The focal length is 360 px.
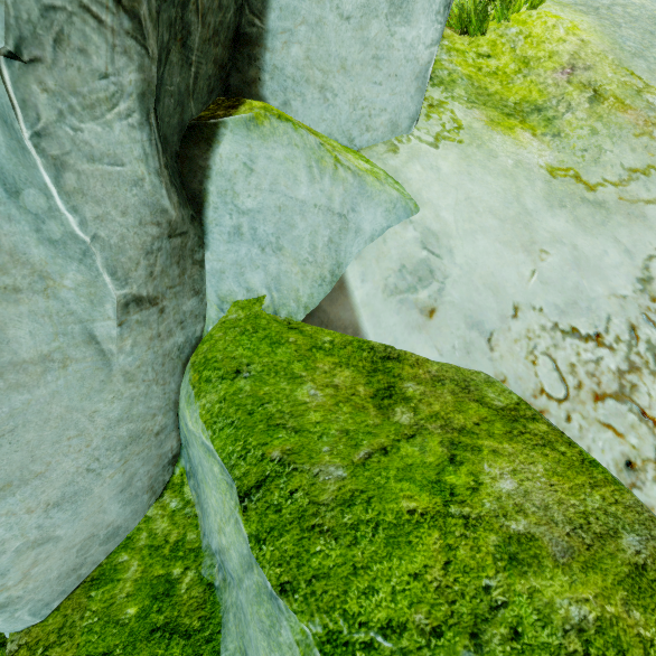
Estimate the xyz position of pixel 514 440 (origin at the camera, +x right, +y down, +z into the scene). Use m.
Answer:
(0.74, 0.45, 1.41)

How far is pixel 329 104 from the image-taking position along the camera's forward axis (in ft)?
6.68

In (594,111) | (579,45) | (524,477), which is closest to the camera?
(524,477)

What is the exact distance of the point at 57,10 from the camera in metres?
0.91

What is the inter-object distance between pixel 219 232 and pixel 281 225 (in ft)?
1.00

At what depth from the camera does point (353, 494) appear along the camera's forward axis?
45.4 inches

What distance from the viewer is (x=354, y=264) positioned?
1.99 meters

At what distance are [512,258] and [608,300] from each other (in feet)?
1.92

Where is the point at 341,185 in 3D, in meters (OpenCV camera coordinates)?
(0.07, -0.73, 1.86)

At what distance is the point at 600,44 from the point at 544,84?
0.77 meters

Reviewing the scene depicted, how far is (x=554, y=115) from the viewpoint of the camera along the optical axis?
263 centimetres

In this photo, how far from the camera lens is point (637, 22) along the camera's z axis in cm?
334

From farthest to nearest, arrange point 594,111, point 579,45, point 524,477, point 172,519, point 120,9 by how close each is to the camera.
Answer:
point 579,45 > point 594,111 > point 172,519 > point 524,477 > point 120,9

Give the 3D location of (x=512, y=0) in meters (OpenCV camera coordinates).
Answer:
(1.51, -2.68, 2.97)

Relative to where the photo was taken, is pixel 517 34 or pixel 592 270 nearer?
pixel 592 270

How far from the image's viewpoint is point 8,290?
112cm

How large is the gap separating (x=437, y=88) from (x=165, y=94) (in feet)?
6.63

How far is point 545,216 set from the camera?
221cm

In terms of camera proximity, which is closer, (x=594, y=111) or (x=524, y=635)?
(x=524, y=635)

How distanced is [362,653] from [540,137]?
3.07 metres

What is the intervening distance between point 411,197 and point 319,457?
1.59 m

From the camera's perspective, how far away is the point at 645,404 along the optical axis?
1.79 m

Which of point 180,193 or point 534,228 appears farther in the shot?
point 534,228
